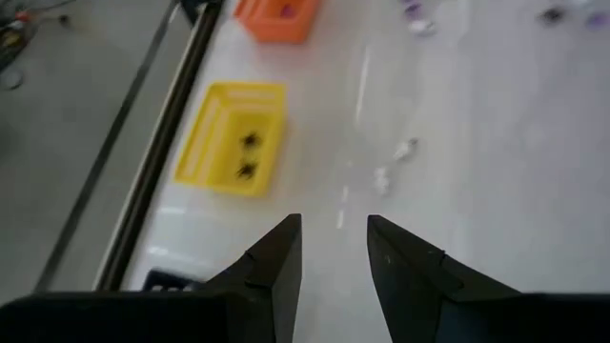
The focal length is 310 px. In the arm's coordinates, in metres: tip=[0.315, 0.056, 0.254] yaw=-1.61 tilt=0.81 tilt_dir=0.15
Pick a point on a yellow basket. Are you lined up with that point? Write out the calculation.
Yellow basket: pixel (227, 158)
Where the gripper would land if lowered vertically: (365, 291)
Offset right in the picture ≈ -0.175 m
Offset up in the picture ≈ 0.177 m
Picture right, in the arm's axes = (cos(yaw), sin(yaw)) = (cos(-1.61), sin(-1.61)) = (-0.039, -0.999)
Picture up, in the arm's axes = (-sin(yaw), cos(yaw)) = (0.999, -0.039)
Move = offset right × picture right + offset up × picture up = -0.175 × (-0.039, -0.999) + 0.177 × (0.999, -0.039) = (0.184, 0.168) m
Goal = tip + move = (0.315, 0.056) + (0.184, 0.168) = (0.499, 0.224) m
Distance to move = √(0.184² + 0.168²) = 0.249 m
Lined up (within 0.02 m)? 0.249 ≥ 0.02, so no
